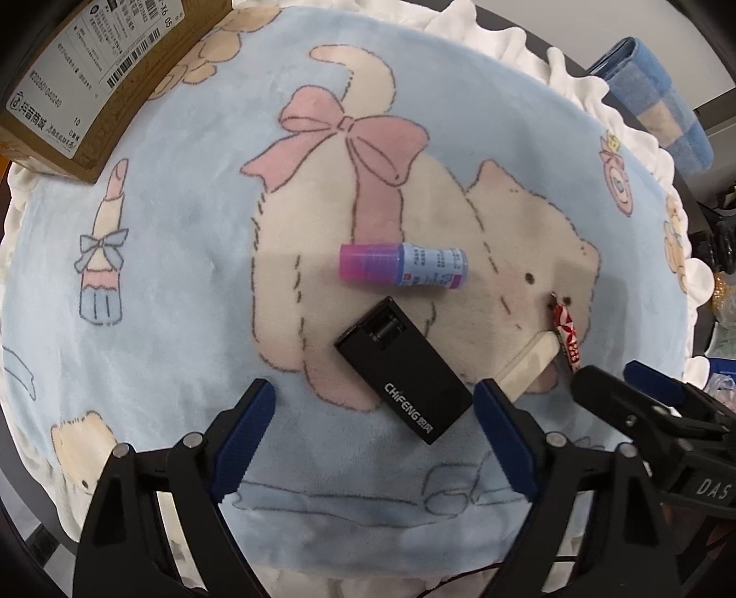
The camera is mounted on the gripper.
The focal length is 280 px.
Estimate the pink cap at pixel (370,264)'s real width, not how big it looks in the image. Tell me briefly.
The pink cap at pixel (370,264) is approximately 1.6cm in width.
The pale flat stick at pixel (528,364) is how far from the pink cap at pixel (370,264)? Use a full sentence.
The distance of the pink cap at pixel (370,264) from the pale flat stick at pixel (528,364) is about 9.8cm.
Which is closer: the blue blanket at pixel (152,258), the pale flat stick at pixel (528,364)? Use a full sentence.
Comparing how far the blue blanket at pixel (152,258) and the pale flat stick at pixel (528,364) are from the camera, the nearer is the blue blanket.
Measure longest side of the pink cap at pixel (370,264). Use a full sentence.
Measured along its longest side, the pink cap at pixel (370,264) is about 2.5cm.
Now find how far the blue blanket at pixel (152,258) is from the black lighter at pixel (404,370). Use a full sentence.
As the crow flies, the black lighter at pixel (404,370) to the blue blanket at pixel (152,258) is 13.5cm.
